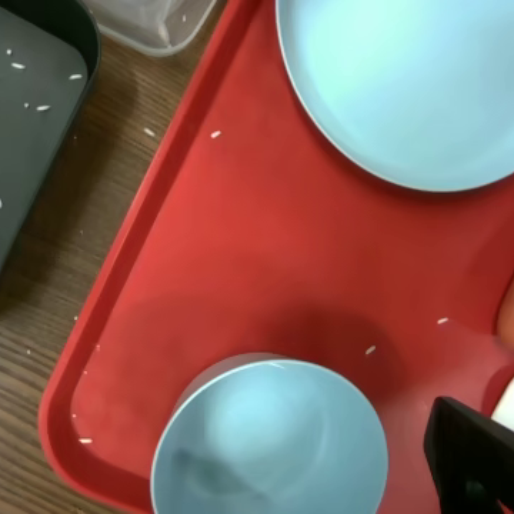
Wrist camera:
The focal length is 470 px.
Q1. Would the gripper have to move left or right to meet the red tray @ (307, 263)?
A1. right

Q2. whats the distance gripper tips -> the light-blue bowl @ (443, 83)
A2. 25.2 cm

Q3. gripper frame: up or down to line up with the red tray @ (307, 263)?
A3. down

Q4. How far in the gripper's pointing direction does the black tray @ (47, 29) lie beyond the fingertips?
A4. 18.5 cm

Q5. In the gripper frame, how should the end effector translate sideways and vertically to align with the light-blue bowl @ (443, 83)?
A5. right by 13.5 cm and up by 4.7 cm

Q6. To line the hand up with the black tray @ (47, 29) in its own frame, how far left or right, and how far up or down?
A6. left by 7.8 cm and up by 7.4 cm

